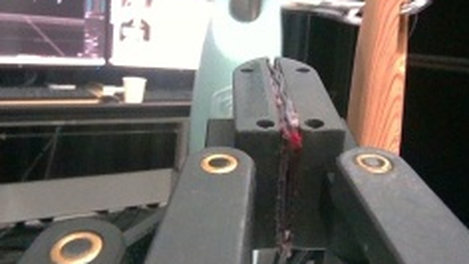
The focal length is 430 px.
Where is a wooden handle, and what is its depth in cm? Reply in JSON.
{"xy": [378, 82], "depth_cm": 14.7}
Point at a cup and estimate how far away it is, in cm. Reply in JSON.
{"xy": [132, 82], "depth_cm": 138.0}
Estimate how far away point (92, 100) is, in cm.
142.0
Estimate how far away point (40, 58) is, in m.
1.52
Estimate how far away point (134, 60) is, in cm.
171.0
